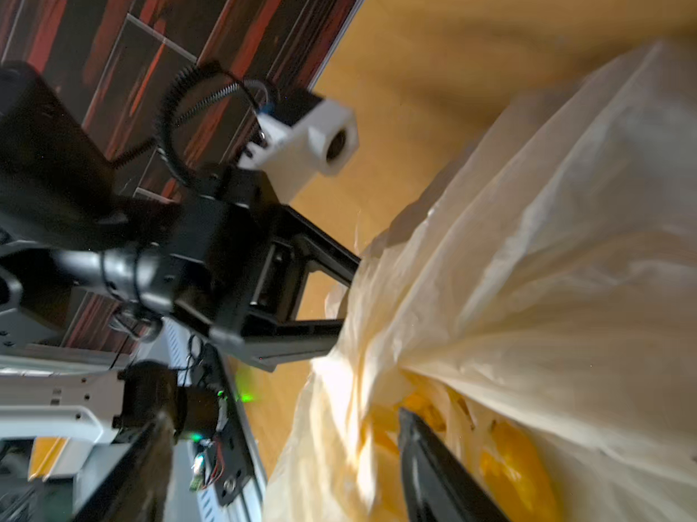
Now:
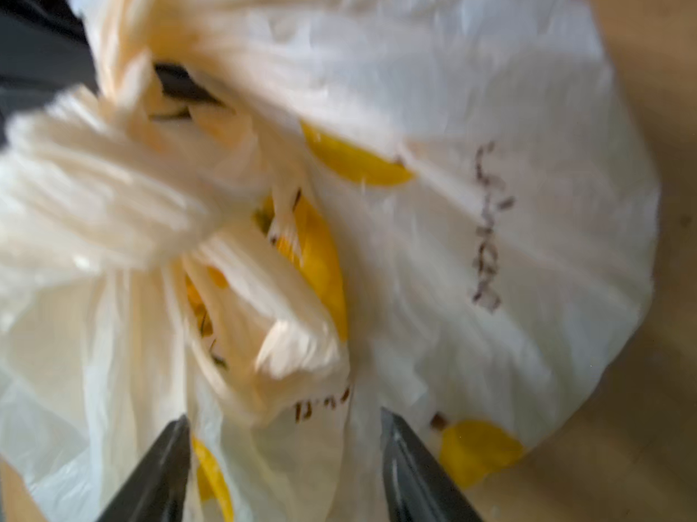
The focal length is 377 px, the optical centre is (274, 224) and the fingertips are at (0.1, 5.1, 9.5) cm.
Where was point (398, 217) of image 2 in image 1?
[608, 468]
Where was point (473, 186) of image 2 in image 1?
[696, 476]
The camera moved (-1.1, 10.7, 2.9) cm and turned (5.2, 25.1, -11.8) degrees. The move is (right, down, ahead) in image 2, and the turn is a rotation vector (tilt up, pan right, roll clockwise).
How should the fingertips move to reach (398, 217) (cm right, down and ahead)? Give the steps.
Same point in image 1: (608, 468)
Lens distortion: small
Without the rotation = (608, 468) rotated by (-5.2, -25.1, 11.8) degrees = (350, 501)
Disparity in y = 501 - 217 = 284 px
Pixels from centre = 501 - 224 = 277 px
Depth = (focal length × move down - pixels from centre × move ahead) / disparity = (377 × 10.7 - 277 × 2.9) / 284 = (4033.9 - 803.3) / 284 = 3230.6 / 284 = 11.4 cm
Right of the camera = (x - centre x) × depth / focal length = (398 - 274) × 11.4 / 377 = 3.7 cm
Down from the camera = (y - centre y) × depth / focal length = (217 - 224) × 11.4 / 377 = -0.2 cm
From the fingertips = (right, down, depth) - fingertips = (3.7, -0.2, 11.4) - (0.1, 5.1, 9.5) = (3.6, -5.3, 1.9) cm
Would the fingertips close on that exact spot? no
